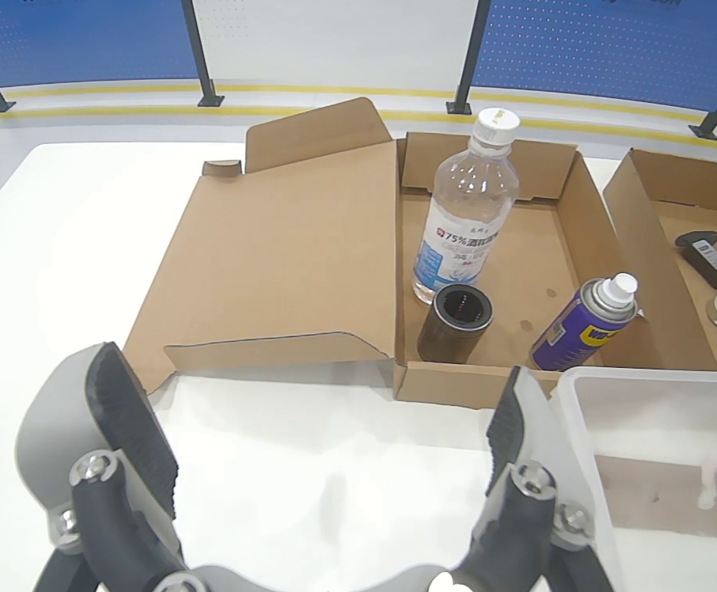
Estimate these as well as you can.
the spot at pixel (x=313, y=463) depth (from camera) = 305 mm
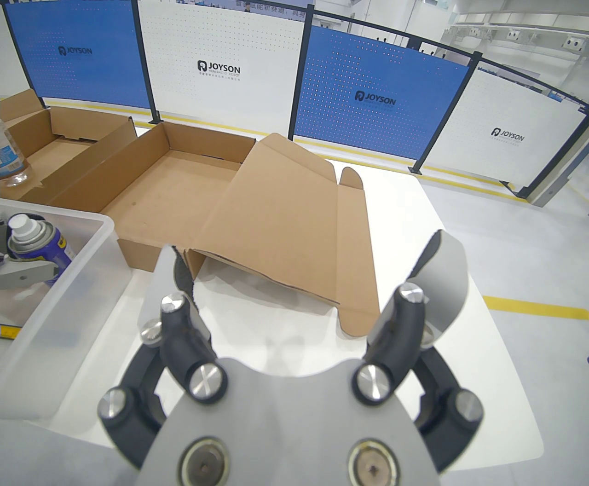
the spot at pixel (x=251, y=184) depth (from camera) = 368 mm
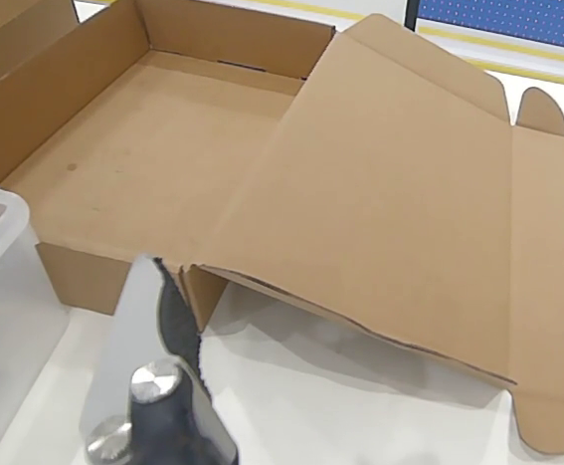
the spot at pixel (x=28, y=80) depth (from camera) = 437 mm
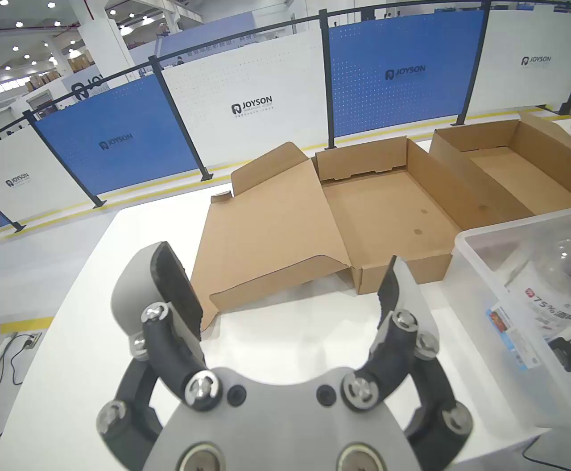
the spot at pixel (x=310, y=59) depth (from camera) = 1816 mm
